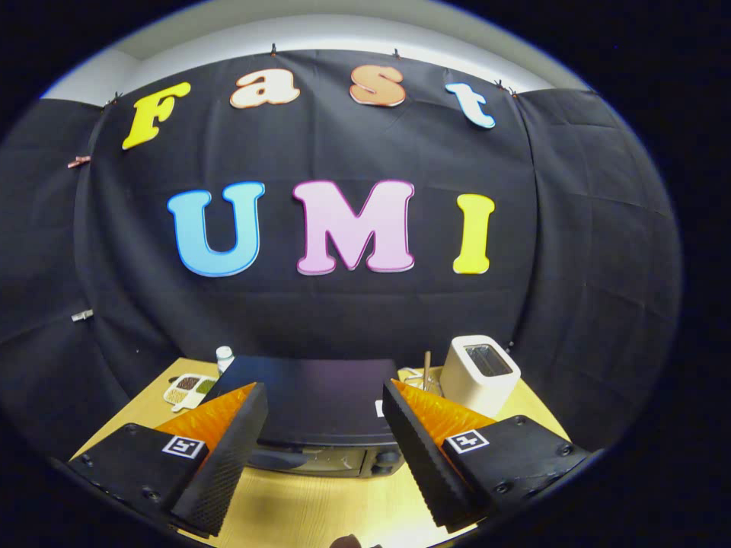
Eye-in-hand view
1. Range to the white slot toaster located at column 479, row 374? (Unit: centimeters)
44.7 centimeters
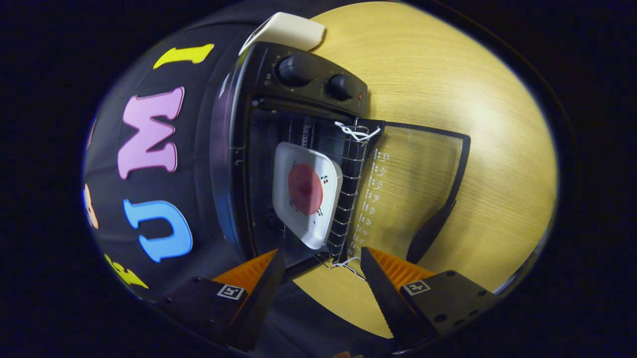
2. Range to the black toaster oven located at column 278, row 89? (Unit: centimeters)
11.0 centimeters
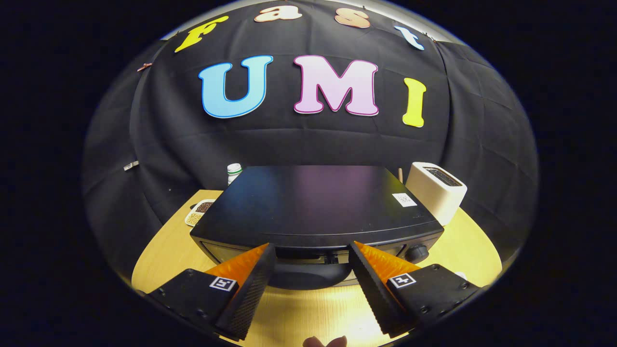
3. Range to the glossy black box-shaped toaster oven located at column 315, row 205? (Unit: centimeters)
19.8 centimeters
